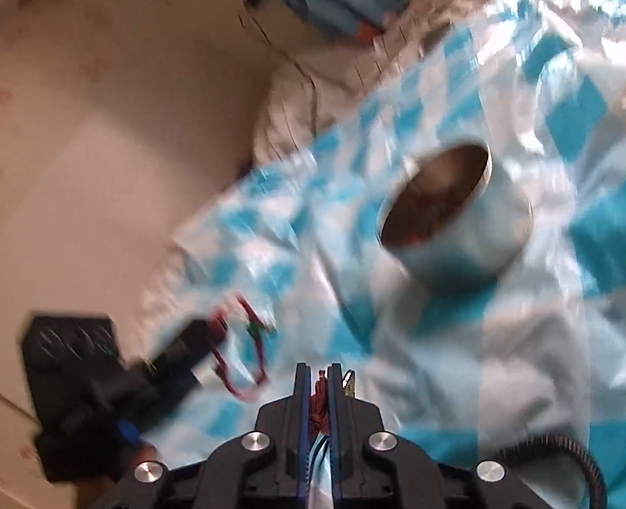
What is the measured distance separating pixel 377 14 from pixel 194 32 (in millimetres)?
785

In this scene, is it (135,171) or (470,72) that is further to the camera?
(135,171)

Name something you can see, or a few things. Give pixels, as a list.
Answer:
- black coiled band (591,482)
- red bracelet (245,352)

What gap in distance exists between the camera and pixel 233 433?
35.1cm

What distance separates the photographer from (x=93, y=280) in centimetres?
72.5

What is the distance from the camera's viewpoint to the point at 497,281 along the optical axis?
17.9cm

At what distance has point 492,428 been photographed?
4.84 inches

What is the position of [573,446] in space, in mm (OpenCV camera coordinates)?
(99, 69, 86)

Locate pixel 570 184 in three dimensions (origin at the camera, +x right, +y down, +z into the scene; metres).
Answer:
(0.155, -0.047, 0.163)

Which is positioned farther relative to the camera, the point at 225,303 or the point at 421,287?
the point at 225,303

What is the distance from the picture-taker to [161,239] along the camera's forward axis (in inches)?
33.19

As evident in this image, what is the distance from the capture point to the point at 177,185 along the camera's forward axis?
2.989 feet

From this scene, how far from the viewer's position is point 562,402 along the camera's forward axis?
0.336 ft

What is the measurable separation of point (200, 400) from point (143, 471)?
39.4cm

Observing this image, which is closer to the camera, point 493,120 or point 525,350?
point 525,350

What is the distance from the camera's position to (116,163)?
84.3 cm

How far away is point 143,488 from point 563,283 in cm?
17.5

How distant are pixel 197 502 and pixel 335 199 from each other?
431mm
